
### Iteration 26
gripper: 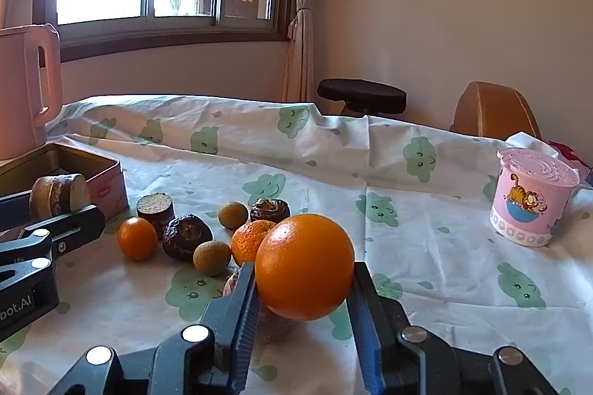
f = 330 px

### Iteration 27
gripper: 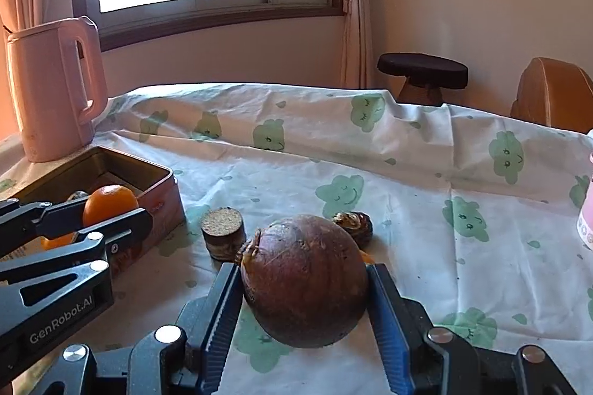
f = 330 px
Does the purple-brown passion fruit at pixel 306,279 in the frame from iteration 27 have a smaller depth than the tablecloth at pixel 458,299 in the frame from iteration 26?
Yes.

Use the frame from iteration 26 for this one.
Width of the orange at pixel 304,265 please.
3.3 cm.

